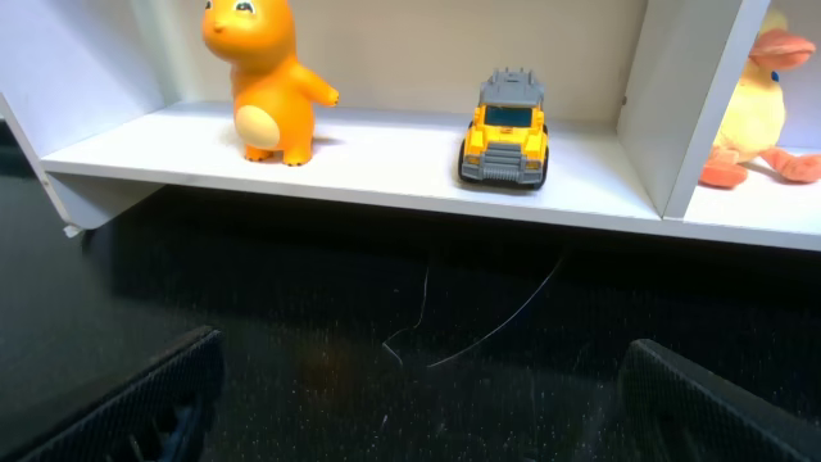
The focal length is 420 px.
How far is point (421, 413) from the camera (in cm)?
25.6
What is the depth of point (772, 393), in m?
0.261
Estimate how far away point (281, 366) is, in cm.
29.0
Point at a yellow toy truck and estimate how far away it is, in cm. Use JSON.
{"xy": [506, 149], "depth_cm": 27.9}
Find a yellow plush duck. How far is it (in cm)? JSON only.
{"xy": [748, 135], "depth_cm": 29.9}
